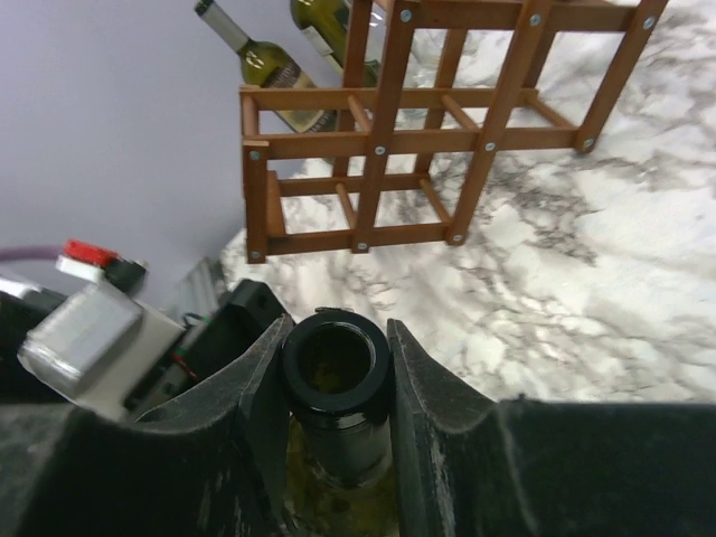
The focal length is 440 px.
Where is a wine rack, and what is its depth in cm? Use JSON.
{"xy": [535, 21], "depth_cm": 33.1}
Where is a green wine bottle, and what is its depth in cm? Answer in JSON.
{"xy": [321, 19], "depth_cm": 59.8}
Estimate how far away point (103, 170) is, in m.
0.71
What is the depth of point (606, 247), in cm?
37.3
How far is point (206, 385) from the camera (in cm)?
9.1
